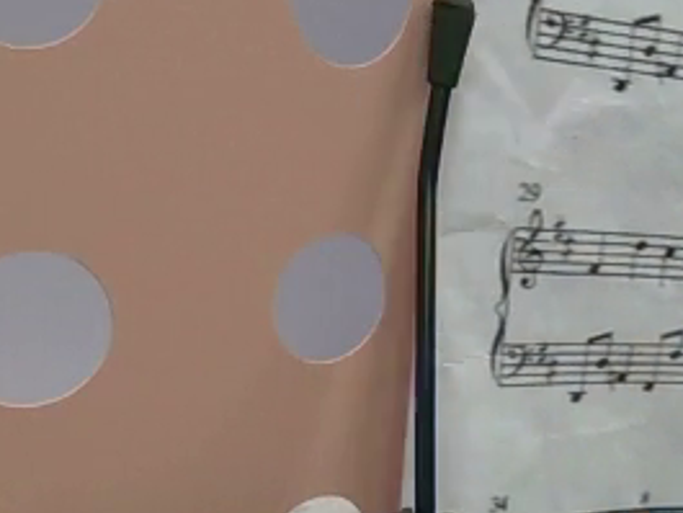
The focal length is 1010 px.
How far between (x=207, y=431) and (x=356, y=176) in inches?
1.73

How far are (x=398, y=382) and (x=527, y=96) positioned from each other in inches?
1.99

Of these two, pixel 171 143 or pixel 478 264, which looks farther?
pixel 478 264

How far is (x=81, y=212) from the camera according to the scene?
13.6 centimetres

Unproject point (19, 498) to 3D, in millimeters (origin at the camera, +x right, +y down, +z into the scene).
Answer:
(-44, 33, 140)

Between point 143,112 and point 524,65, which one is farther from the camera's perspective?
point 524,65

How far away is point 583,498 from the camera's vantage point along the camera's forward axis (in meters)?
0.178

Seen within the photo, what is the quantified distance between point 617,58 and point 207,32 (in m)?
0.066

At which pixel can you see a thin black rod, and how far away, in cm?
[431,271], 16.1 cm

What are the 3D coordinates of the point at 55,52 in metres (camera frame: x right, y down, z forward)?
(-0.034, -0.024, 0.131)

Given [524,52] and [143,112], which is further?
[524,52]

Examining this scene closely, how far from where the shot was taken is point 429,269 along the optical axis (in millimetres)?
161

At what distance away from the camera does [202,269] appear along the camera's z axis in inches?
5.74

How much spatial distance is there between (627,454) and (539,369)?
2.6 centimetres

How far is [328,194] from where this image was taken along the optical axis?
15.3cm

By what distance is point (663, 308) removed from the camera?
176 millimetres

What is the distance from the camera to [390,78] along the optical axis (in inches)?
6.05

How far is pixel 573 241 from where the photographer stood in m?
0.170
